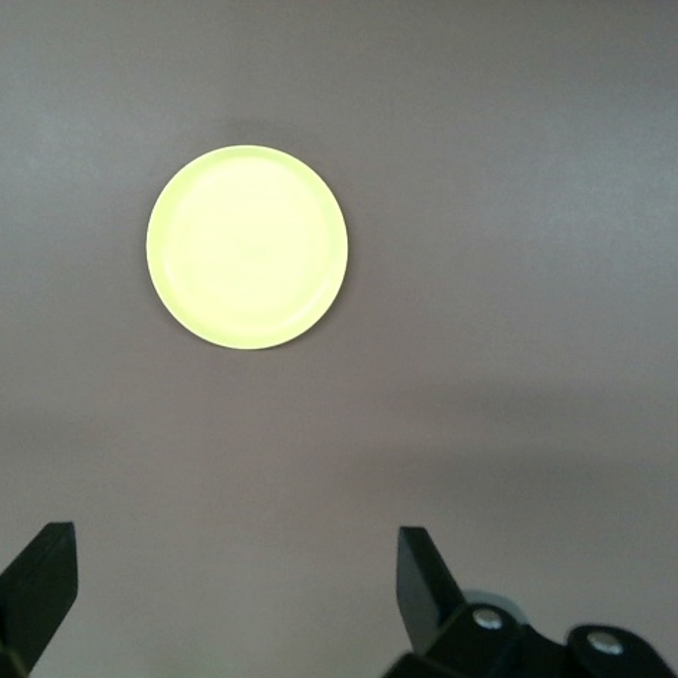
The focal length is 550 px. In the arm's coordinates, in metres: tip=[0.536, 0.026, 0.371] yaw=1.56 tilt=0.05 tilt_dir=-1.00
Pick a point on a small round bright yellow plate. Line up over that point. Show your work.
Small round bright yellow plate: pixel (245, 233)
Spot straight below the gripper: (279, 347)
Gap right in the picture ≈ -0.031 m
Gap up in the picture ≈ 0.110 m
Picture right, in the arm's axes = (cos(yaw), sin(yaw)) = (cos(1.56), sin(1.56)) = (0.011, 1.000)
Picture up, in the arm's axes = (-sin(yaw), cos(yaw)) = (-1.000, 0.011)
Move = gap right * picture right + gap up * picture up = -0.031 * (0.011, 1.000) + 0.110 * (-1.000, 0.011) = (-0.110, -0.030) m
Target = tip + move = (0.536, 0.026) + (-0.110, -0.030) = (0.426, -0.004) m
Length of the move = sqrt((-0.110)^2 + (-0.030)^2) = 0.114 m
Lined up already (within 0.02 m)? 0.114 >= 0.02, so no
